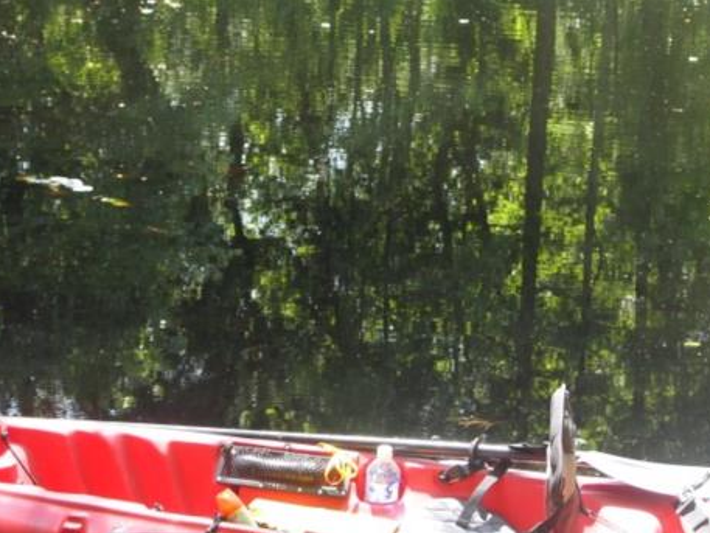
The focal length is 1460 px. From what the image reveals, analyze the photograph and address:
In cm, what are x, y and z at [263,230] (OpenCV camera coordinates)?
(-53, -21, 851)

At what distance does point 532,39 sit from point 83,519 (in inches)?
414

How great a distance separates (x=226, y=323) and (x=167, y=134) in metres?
3.53

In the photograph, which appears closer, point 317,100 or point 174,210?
point 174,210

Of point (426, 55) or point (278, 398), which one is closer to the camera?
point (278, 398)

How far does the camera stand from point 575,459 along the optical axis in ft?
15.4

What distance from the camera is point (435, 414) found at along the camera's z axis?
20.9ft

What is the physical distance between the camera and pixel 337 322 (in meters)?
7.32

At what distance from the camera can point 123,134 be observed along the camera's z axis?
10422 mm

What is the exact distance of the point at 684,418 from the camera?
635 centimetres

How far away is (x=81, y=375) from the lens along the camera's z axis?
6549 millimetres

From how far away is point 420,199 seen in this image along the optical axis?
9255 millimetres

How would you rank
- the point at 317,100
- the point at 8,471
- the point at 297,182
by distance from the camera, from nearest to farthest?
the point at 8,471 < the point at 297,182 < the point at 317,100

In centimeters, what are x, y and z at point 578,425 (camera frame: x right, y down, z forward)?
(96, 68, 626)

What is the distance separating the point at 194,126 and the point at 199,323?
145 inches

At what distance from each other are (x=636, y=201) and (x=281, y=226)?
2337 millimetres

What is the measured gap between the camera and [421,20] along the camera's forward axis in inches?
589

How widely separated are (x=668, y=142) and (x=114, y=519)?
6.98 m

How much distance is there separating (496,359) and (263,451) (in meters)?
2.00

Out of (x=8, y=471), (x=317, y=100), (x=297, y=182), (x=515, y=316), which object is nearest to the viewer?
(x=8, y=471)

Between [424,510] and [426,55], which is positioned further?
[426,55]

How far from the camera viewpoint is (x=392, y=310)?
750 cm

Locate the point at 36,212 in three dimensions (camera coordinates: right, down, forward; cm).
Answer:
(-186, -32, 864)
